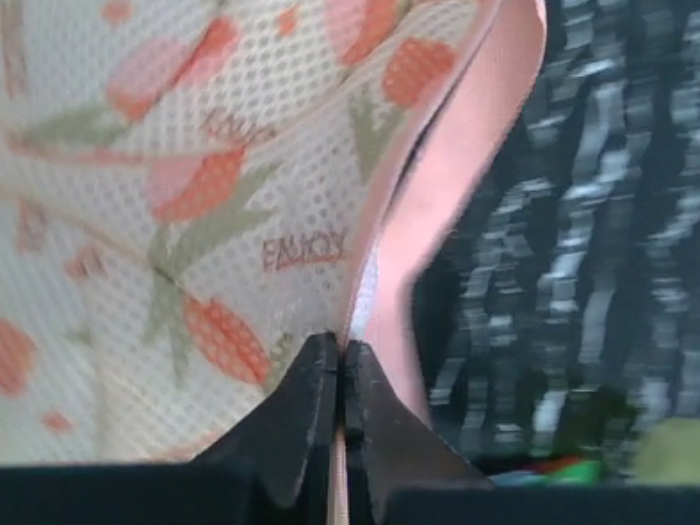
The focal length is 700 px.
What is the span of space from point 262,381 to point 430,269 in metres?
0.203

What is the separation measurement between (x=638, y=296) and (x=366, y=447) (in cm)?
45.2

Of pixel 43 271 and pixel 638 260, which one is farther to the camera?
pixel 638 260

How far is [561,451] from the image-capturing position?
467 millimetres

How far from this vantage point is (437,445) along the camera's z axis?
3.39 inches

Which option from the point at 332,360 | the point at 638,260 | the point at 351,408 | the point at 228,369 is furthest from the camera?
the point at 638,260

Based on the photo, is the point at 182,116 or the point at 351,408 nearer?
the point at 351,408

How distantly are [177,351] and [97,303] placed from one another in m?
0.029

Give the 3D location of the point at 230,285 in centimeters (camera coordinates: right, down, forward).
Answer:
(-3.1, 0.6, 18.2)

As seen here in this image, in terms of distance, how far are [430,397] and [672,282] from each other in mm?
242

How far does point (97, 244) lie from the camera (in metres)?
0.197

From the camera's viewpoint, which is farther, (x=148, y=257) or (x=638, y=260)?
(x=638, y=260)

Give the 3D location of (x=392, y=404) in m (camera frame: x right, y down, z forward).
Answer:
(0.006, 0.020, 0.100)

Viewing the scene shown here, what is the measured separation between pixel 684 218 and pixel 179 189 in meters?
0.433

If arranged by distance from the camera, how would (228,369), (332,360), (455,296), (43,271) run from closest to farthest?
1. (332,360)
2. (228,369)
3. (43,271)
4. (455,296)

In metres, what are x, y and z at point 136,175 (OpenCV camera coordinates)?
(-0.060, -0.024, 0.194)

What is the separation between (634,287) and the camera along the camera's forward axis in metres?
0.484

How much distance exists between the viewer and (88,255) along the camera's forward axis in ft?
0.650

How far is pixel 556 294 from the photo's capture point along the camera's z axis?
1.422ft

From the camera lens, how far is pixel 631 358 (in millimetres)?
498

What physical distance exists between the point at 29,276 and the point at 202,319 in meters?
0.058

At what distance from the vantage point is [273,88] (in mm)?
187

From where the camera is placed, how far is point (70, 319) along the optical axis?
200 mm
